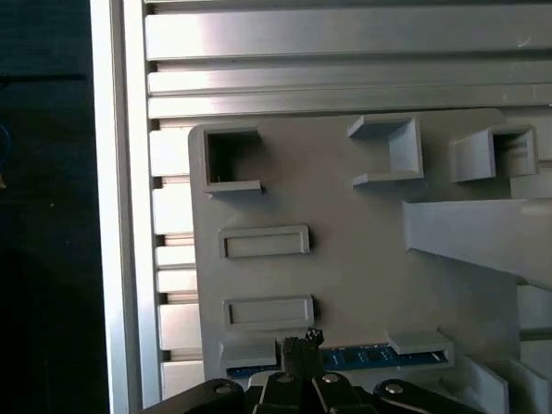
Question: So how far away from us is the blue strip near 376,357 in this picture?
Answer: It's about 22.9 centimetres away.

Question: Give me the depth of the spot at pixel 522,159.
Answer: I'd estimate 21.6 centimetres.

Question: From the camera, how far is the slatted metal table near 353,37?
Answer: I'd say 25.3 centimetres.

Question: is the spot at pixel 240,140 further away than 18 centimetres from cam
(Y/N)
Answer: Y.

